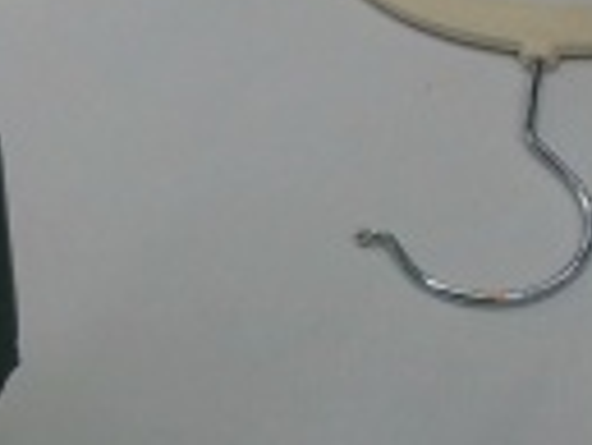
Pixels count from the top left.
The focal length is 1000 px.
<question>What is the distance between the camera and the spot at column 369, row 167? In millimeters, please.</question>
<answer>247 mm</answer>
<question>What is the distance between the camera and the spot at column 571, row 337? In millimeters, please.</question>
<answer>210 mm</answer>
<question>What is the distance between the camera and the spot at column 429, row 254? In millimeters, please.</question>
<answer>228 mm</answer>
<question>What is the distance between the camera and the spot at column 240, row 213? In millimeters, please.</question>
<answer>242 mm</answer>
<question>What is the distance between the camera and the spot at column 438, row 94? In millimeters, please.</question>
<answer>261 mm</answer>
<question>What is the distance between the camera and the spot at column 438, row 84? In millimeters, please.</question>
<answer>263 mm</answer>
